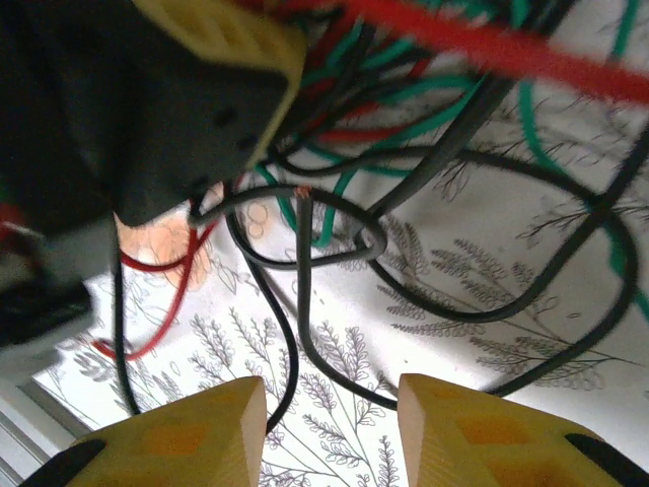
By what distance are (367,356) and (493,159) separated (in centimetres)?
7.7

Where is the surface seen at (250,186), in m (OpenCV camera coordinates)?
(-0.028, -0.021, 0.145)

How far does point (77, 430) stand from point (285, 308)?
153 millimetres

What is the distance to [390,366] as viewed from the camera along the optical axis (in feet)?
0.448

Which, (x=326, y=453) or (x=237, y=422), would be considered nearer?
(x=237, y=422)

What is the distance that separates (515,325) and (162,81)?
0.113m

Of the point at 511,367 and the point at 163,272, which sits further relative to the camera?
the point at 163,272

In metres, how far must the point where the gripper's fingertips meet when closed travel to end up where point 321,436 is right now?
0.069

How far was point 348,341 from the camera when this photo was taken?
14.2 cm

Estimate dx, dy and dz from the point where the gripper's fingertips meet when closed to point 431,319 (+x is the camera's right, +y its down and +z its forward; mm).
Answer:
(33, -11, 36)

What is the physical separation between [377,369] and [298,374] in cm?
3.2

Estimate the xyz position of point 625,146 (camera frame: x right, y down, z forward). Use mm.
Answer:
(79, -26, 104)

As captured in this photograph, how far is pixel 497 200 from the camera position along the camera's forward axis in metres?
0.118

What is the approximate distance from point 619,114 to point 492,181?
3.5cm

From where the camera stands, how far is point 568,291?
4.46 inches

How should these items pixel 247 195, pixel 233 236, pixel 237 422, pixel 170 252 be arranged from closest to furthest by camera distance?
pixel 237 422
pixel 247 195
pixel 233 236
pixel 170 252

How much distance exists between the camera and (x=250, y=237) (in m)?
0.152

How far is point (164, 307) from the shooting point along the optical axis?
0.173 m

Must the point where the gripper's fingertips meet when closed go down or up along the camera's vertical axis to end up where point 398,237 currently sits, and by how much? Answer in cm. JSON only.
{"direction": "up", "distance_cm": 3.7}

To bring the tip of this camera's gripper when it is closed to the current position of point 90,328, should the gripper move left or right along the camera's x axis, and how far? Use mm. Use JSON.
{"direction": "left", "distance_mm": 46}

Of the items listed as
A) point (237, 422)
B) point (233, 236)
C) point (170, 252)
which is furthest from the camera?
point (170, 252)

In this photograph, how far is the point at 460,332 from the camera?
0.414ft

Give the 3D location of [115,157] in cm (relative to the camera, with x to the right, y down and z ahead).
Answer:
(-4.4, -1.8, 8.2)

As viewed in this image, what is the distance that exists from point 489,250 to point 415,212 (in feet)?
0.083

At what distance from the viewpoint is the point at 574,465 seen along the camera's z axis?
0.183 ft

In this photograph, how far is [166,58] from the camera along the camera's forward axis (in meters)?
0.064
